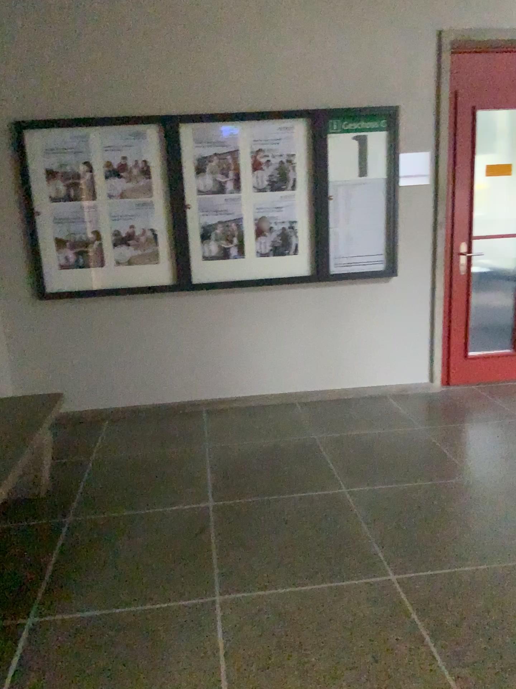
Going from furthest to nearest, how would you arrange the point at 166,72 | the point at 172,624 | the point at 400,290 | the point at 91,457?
the point at 400,290 > the point at 166,72 > the point at 91,457 > the point at 172,624

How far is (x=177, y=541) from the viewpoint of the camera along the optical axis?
2.48m

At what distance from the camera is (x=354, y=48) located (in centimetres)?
372

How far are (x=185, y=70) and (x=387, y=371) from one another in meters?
2.49

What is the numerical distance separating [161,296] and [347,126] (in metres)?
1.69

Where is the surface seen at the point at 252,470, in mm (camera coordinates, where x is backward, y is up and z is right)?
(-3111, -729, -23)

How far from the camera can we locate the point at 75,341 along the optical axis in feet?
12.9

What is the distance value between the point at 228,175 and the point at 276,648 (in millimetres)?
2872

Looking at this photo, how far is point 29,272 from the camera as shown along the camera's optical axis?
3809 mm

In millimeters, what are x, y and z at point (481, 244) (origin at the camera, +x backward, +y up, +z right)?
(-4148, 667, 1629)

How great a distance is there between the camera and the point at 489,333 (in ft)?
14.1

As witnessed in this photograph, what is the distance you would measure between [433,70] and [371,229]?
3.61 ft

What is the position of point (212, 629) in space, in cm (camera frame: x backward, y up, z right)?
(-196, -100, -15)

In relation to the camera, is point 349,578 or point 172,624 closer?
point 172,624

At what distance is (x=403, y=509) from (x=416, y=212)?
218 cm

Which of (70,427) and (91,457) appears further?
(70,427)

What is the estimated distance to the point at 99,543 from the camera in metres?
2.48

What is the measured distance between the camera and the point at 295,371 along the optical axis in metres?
4.18

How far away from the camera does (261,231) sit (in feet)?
12.8

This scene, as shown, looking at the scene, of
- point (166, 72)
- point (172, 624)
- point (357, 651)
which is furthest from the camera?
point (166, 72)

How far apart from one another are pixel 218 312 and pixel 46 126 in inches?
63.9

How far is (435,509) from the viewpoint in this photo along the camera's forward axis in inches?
104
